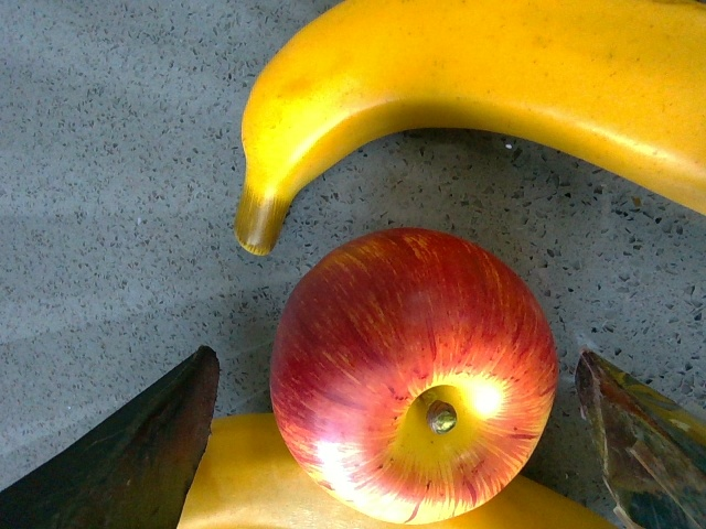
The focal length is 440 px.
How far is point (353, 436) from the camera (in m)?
0.09
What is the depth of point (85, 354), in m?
0.24
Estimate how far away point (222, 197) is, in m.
0.19
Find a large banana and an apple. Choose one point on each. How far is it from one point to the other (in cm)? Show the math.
Large banana: at (594, 79), depth ≈ 9.8 cm
Apple: at (415, 369), depth ≈ 9.0 cm
Gap in the image plane ≈ 7.6 cm
Depth gap = 9.8 - 9.0 = 0.8 cm
Distance = √(gap in the image plane² + depth gap²) = √(7.6² + 0.8²) = 7.6 cm
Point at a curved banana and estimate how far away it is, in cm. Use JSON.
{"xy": [250, 485], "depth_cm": 14.8}
